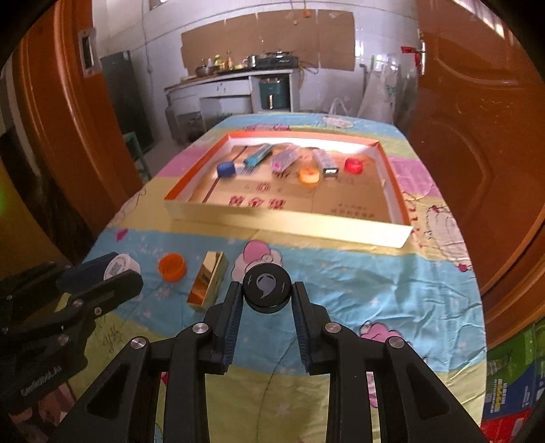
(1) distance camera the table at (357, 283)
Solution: 7.2 in
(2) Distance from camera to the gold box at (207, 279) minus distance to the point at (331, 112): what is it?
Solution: -36.2 in
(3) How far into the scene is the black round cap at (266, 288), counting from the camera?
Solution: 4.6 in
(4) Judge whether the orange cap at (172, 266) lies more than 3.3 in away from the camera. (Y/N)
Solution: Y
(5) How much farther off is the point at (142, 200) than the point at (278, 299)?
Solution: 7.8 in
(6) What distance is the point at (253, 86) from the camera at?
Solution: 54.8 in
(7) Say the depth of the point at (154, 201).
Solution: 12.0 in
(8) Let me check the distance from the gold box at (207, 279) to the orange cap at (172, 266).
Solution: 2.1 in
